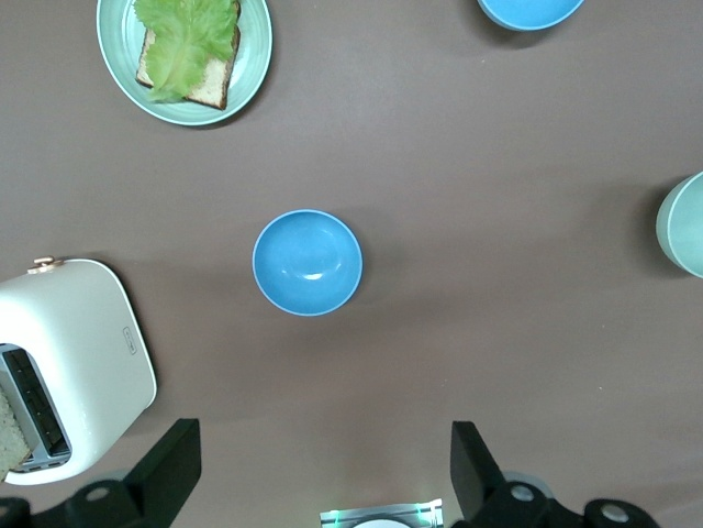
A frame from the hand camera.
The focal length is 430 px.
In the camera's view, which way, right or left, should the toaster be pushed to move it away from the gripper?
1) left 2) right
1
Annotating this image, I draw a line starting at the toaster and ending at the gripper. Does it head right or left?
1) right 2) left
1
